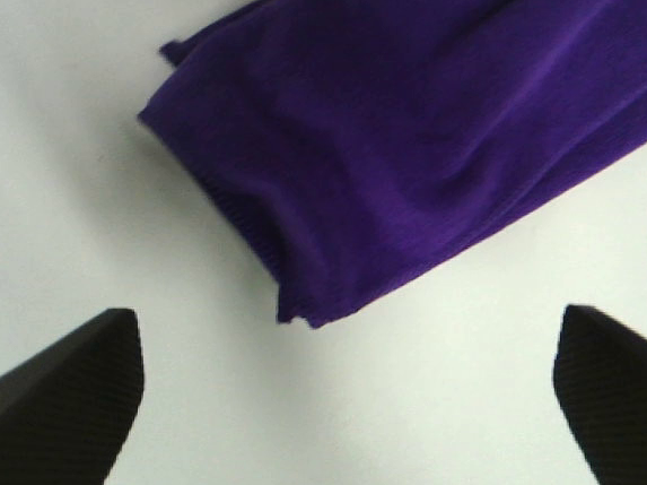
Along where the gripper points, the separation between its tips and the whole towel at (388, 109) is 0.08 m.
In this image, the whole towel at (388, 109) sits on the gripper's right.
